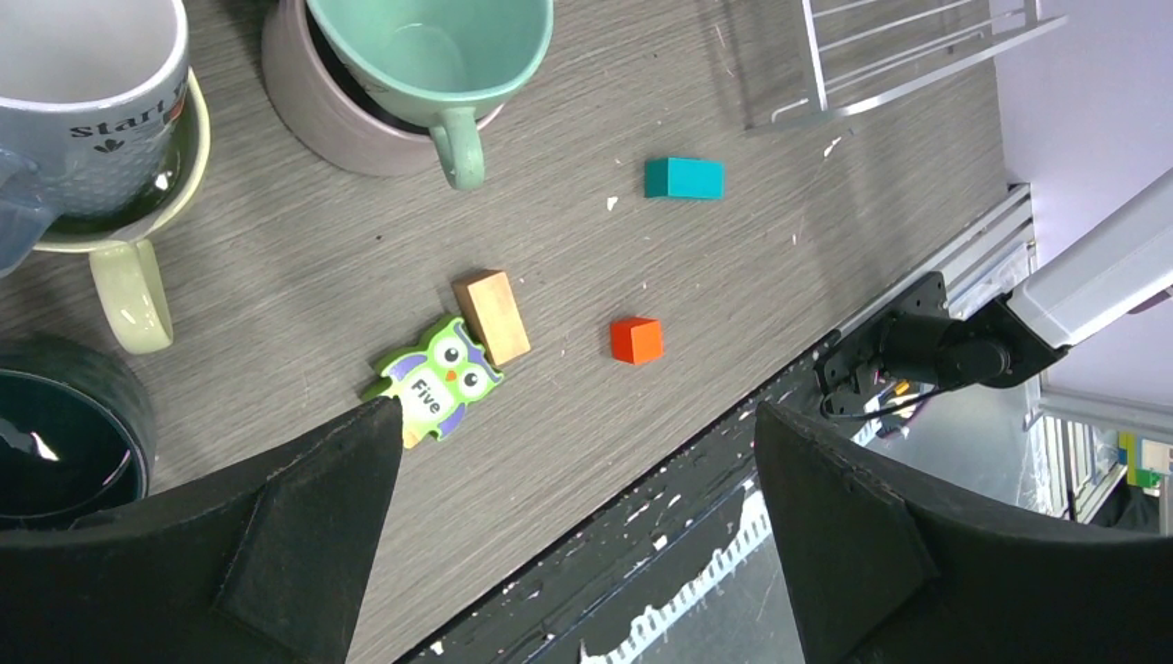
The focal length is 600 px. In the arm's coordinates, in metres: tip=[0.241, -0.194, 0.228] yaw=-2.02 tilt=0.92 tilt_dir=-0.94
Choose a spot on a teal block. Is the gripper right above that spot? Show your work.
Teal block: pixel (678, 179)
Spot straight below the gripper: (376, 336)
Gap right in the picture ≈ 0.189 m
Gap up in the picture ≈ 0.097 m
Picture right, in the arm's axes = (cos(yaw), sin(yaw)) = (cos(-2.02), sin(-2.02)) = (-0.434, -0.901)
Picture up, in the arm's axes = (-sin(yaw), cos(yaw)) = (0.901, -0.434)
Move = gap right · picture right + gap up · picture up = 0.189 · (-0.434, -0.901) + 0.097 · (0.901, -0.434) = (0.005, -0.212) m
Target = tip + move = (0.241, -0.194) + (0.005, -0.212) = (0.246, -0.406) m
Length of the move = √(0.005² + (-0.212)²) = 0.212 m
Lined up (within 0.02 m)? 0.212 ≥ 0.02, so no
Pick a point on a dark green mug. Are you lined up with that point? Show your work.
Dark green mug: pixel (46, 411)
Spot straight below the gripper: (376, 336)
Gap right in the picture ≈ -0.141 m
Gap up in the picture ≈ -0.026 m
Picture right, in the arm's axes = (cos(yaw), sin(yaw)) = (cos(-2.02), sin(-2.02)) = (-0.434, -0.901)
Picture up, in the arm's axes = (-sin(yaw), cos(yaw)) = (0.901, -0.434)
Move = gap right · picture right + gap up · picture up = -0.141 · (-0.434, -0.901) + (-0.026) · (0.901, -0.434) = (0.038, 0.138) m
Target = tip + move = (0.241, -0.194) + (0.038, 0.138) = (0.279, -0.056) m
Length of the move = √(0.038² + 0.138²) = 0.143 m
Lined up (within 0.02 m)? 0.143 ≥ 0.02, so no
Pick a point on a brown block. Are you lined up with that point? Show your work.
Brown block: pixel (482, 289)
Spot straight below the gripper: (376, 336)
Gap right in the picture ≈ 0.052 m
Gap up in the picture ≈ 0.025 m
Picture right, in the arm's axes = (cos(yaw), sin(yaw)) = (cos(-2.02), sin(-2.02)) = (-0.434, -0.901)
Picture up, in the arm's axes = (-sin(yaw), cos(yaw)) = (0.901, -0.434)
Move = gap right · picture right + gap up · picture up = 0.052 · (-0.434, -0.901) + 0.025 · (0.901, -0.434) = (0.000, -0.058) m
Target = tip + move = (0.241, -0.194) + (0.000, -0.058) = (0.241, -0.252) m
Length of the move = √(0.000² + (-0.058)²) = 0.058 m
Lined up (within 0.02 m)? 0.058 ≥ 0.02, so no
